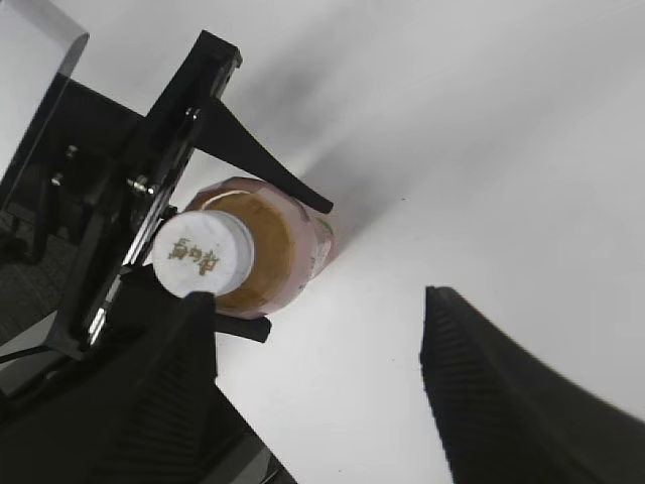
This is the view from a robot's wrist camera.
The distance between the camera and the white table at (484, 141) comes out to 0.360 m.
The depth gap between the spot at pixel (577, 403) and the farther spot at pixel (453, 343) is 0.024 m.
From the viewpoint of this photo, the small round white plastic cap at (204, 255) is 0.166 m away.
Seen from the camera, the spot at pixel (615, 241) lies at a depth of 0.350 m.
